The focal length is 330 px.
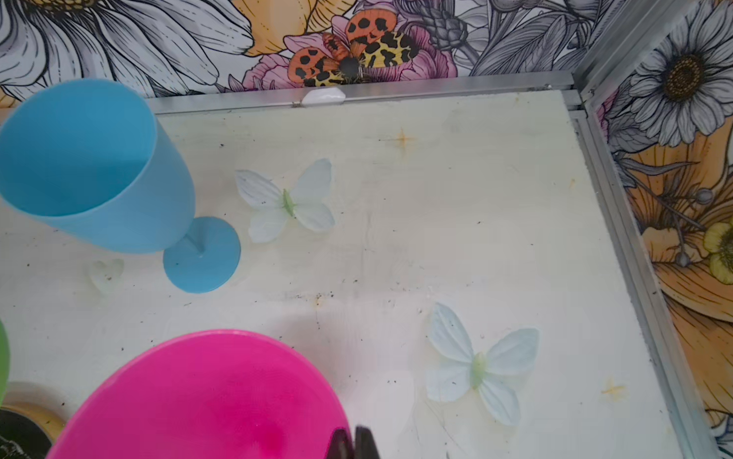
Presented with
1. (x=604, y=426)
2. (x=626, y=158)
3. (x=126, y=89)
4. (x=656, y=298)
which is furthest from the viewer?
(x=626, y=158)

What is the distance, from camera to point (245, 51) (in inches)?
14.75

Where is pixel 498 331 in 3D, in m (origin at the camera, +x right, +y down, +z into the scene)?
(0.125, 0.092, 0.316)

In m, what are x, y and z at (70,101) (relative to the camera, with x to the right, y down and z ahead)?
(-0.171, -0.069, 0.190)

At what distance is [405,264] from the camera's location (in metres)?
0.334

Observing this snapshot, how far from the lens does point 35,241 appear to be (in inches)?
12.48

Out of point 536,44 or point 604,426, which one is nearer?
point 604,426

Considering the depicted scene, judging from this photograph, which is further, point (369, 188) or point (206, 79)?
point (206, 79)

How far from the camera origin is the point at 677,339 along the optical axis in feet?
1.220

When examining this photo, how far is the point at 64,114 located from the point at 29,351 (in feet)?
0.748

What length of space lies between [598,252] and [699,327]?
0.127 meters

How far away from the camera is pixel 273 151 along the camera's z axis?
0.371 metres

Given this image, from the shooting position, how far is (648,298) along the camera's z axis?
1.271ft

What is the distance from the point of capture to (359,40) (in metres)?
0.385

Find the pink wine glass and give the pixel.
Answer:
(194, 432)

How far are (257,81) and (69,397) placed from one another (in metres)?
0.358

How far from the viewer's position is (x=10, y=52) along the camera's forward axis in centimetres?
33.8

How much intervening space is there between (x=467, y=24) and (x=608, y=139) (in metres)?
0.240
